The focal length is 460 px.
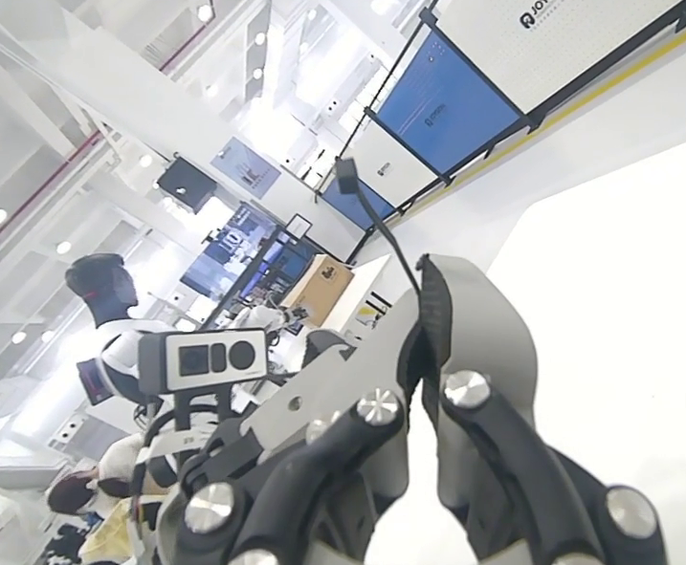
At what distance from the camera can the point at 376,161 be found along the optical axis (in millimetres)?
4128

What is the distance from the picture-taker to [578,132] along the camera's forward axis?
2130mm

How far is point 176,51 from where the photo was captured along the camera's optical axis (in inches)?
236.71

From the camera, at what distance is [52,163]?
6013 millimetres

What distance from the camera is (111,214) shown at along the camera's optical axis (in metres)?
6.623

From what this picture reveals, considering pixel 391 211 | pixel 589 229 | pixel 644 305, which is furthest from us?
pixel 391 211

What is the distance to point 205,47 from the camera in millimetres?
5992

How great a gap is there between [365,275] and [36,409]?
6.375m

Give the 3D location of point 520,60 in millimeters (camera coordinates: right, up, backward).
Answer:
(1101, 1351, -2487)

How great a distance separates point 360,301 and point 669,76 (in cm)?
168.9

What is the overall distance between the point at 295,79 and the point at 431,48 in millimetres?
3689

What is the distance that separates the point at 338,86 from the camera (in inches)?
232.03

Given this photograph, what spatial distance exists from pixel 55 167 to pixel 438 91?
198.81 inches

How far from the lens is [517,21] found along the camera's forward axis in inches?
91.44

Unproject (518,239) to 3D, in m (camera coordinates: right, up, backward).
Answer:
(0.282, 0.068, -0.641)

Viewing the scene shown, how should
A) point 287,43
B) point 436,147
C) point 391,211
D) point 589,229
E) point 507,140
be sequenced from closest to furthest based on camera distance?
point 589,229, point 507,140, point 436,147, point 391,211, point 287,43

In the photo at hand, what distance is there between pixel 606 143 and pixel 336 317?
146.1 centimetres

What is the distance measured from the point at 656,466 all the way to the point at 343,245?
15.647 ft

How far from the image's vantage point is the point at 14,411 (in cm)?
641.9

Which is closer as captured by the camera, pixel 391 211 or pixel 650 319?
pixel 650 319

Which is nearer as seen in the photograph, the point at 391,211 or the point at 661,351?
the point at 661,351

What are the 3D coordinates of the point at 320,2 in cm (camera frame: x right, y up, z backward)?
(-19.3, 355.8, -572.7)
